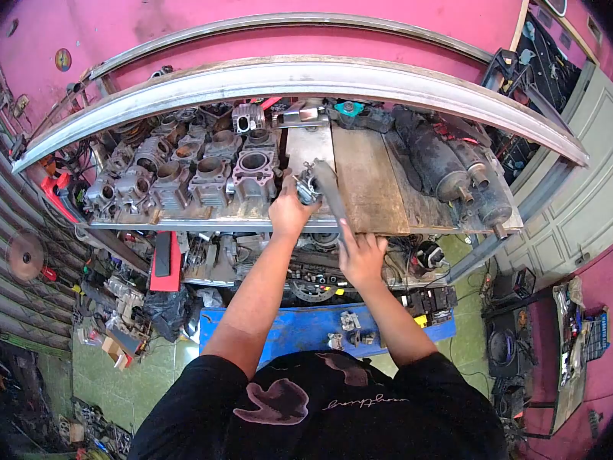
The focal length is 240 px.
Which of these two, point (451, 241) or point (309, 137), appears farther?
point (451, 241)

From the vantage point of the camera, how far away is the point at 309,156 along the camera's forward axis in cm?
68.3

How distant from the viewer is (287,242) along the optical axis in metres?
0.491

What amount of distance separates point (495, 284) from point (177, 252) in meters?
2.199

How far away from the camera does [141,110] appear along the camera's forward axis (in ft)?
0.807

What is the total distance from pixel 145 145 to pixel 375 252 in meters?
0.726

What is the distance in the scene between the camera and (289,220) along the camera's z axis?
505 millimetres

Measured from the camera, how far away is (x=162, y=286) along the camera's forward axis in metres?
0.996

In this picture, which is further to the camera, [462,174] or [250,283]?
[462,174]

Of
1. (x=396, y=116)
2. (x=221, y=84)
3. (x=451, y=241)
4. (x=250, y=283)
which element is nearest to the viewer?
(x=221, y=84)

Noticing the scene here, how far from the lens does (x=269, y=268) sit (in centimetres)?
44.7

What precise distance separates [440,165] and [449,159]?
0.101 feet

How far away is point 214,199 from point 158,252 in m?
0.727

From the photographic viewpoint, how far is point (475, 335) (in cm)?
124.8

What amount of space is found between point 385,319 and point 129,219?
2.450ft

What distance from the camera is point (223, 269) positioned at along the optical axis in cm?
109.2

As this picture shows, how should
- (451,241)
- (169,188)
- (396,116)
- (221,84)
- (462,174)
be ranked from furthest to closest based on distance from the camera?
(451,241) > (396,116) > (169,188) > (462,174) > (221,84)

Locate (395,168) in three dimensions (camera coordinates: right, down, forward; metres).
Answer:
(0.270, -0.187, 0.667)

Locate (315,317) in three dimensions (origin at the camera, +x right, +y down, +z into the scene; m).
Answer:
(0.042, 0.384, 0.991)

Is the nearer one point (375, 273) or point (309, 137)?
point (375, 273)

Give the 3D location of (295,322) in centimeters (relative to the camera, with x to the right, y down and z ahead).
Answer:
(-4.7, 40.7, 98.9)

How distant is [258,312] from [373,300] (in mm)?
242

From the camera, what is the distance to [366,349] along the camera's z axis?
0.900m
